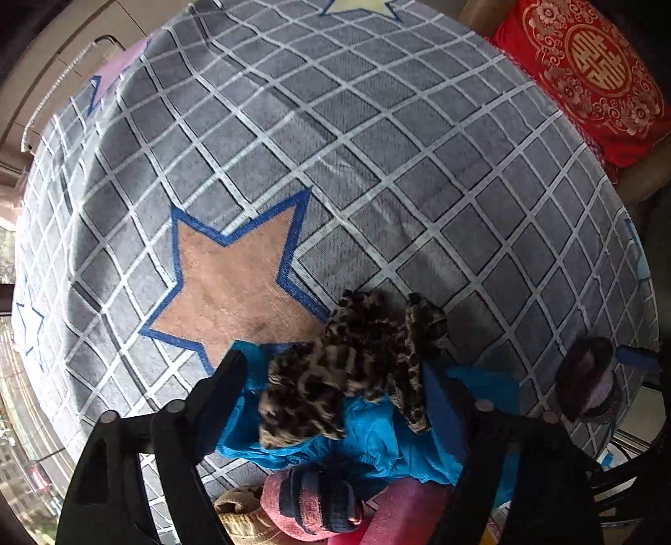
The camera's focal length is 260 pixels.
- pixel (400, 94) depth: 15.0 cm
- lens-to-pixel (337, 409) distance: 11.3 cm
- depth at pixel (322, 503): 10.1 cm
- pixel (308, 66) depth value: 15.5 cm
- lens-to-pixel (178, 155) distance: 16.0 cm
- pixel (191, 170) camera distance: 15.9 cm
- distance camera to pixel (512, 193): 14.5 cm
